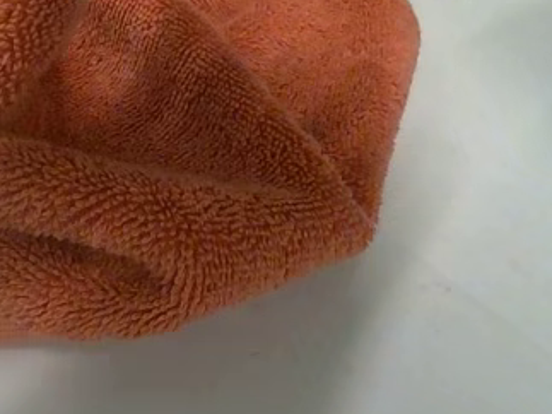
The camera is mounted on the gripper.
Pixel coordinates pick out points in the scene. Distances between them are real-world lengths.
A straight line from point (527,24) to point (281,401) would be 29.2 cm long.
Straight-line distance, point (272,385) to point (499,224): 11.5 cm.
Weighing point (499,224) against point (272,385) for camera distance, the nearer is point (272,385).
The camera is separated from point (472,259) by 23.2 cm.
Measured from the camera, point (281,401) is 17.2 cm away.
